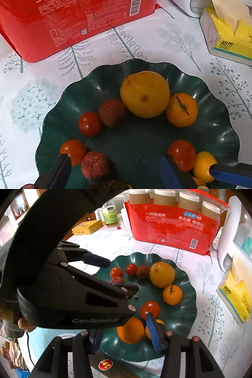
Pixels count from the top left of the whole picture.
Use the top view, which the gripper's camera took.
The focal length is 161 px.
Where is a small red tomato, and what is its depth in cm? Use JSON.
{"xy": [73, 151], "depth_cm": 16.2}
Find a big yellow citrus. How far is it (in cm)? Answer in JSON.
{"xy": [144, 94], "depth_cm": 15.6}
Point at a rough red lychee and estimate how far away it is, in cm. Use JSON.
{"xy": [95, 165], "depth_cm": 15.3}
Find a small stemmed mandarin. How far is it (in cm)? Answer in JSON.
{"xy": [181, 109], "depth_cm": 16.2}
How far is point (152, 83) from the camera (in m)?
0.159
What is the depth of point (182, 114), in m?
0.163
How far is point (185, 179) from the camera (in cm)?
8.3
